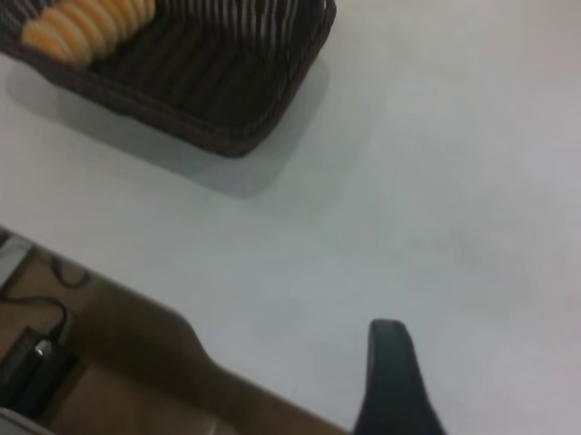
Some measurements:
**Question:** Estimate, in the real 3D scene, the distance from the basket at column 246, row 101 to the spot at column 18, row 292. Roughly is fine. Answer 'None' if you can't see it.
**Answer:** The distance separating the basket at column 246, row 101 and the spot at column 18, row 292 is roughly 1.11 m.

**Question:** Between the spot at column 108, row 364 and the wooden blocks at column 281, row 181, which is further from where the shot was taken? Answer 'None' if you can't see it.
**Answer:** None

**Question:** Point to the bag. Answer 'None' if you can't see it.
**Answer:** None

